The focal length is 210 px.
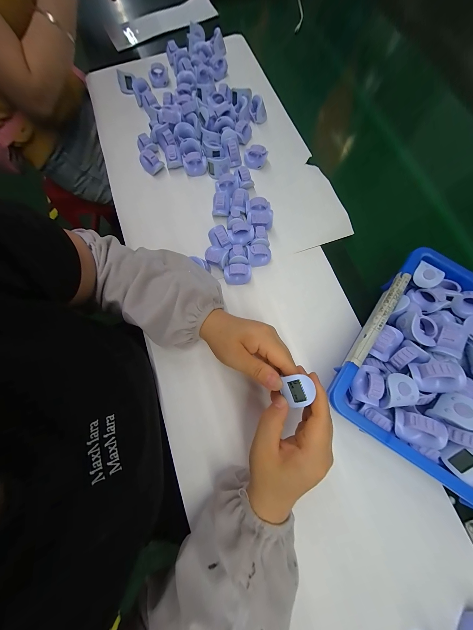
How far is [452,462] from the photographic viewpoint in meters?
0.220

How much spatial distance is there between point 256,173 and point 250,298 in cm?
23.4

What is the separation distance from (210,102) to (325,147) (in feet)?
4.860

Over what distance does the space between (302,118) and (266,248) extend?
4.296 ft

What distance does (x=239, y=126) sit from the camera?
1.212 ft

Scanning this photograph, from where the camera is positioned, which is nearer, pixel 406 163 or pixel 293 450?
pixel 293 450

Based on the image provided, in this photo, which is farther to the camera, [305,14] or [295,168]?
[305,14]

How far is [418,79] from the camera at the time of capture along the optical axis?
1.170 metres

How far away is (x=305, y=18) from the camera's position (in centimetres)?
64.8

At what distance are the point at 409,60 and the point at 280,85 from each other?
80.7cm

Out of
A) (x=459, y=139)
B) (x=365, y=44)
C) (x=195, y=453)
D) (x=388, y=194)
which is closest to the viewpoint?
(x=195, y=453)

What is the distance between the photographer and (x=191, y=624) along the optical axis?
0.609 ft

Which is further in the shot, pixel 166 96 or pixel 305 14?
pixel 305 14

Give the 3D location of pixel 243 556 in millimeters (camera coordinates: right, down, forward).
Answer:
(5, 205, 183)

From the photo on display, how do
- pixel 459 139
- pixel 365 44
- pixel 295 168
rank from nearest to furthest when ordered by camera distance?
pixel 295 168 < pixel 365 44 < pixel 459 139

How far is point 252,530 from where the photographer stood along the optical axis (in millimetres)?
193

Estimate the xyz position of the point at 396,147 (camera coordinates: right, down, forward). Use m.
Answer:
(1.133, -1.197, 1.513)

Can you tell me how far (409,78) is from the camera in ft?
3.784

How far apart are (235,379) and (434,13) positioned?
176.8 centimetres

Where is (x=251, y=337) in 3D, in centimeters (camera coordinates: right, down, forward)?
(1.5, 2.3, 22.3)

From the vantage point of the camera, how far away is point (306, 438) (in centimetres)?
19.2

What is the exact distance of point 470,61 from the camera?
111.3cm

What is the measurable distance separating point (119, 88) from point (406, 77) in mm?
1590
